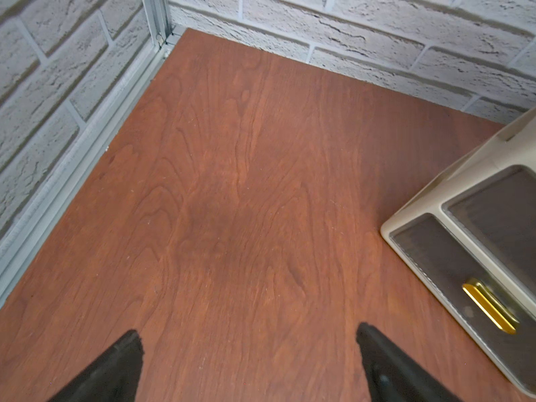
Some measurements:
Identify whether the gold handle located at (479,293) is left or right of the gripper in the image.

The side of the gripper that the gold handle located at (479,293) is on is the right.

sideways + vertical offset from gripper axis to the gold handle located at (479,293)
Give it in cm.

To center the gold handle located at (479,293) on the tool axis, the gripper moves 22 centimetres to the right and 8 centimetres down.

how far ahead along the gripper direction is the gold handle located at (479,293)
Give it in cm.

The gripper's remaining advance to be level with the gold handle located at (479,293) is 9 centimetres.

